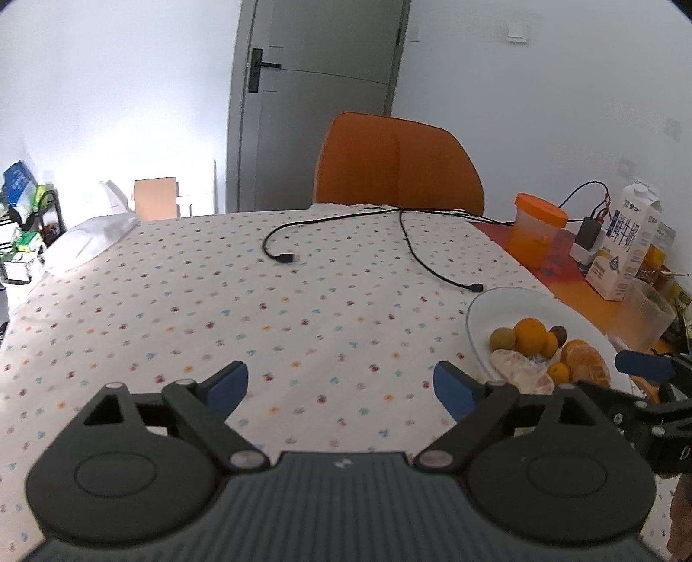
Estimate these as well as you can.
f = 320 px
the spot at pixel (424, 197) distance from viewpoint - 79.8 centimetres
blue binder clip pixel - Not visible
can see the plate - Yep
the spot at pixel (397, 380) depth estimate - 25.4 centimetres
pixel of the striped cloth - Striped cloth not visible
